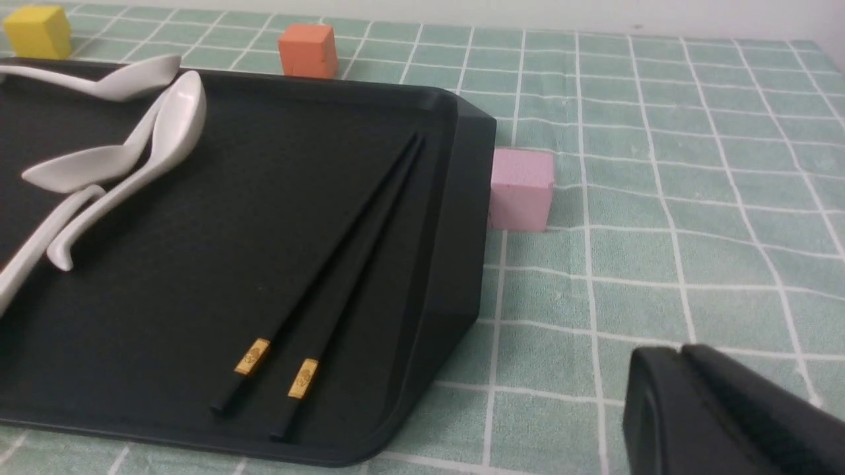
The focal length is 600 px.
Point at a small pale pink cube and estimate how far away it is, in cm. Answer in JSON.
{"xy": [520, 188], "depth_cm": 31.3}
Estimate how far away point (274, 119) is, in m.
0.411
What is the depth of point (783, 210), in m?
0.345
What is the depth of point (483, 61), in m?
0.485
